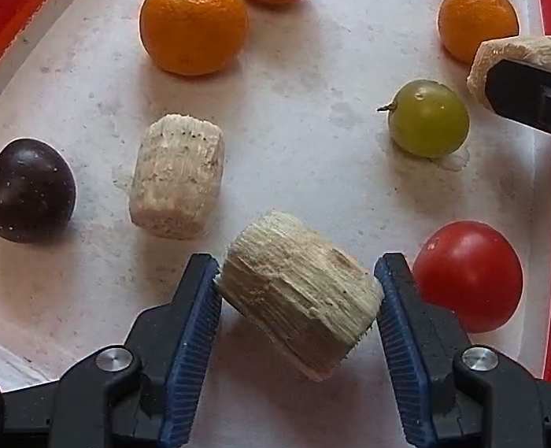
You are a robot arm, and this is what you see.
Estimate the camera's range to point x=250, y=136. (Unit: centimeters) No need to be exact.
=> About 15 centimeters.
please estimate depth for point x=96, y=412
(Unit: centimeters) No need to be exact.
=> About 7 centimeters.
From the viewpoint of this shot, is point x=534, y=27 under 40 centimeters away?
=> Yes.
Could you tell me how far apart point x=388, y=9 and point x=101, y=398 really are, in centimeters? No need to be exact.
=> About 18 centimeters.
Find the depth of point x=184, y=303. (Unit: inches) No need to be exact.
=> About 4 inches.
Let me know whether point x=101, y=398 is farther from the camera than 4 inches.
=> No.
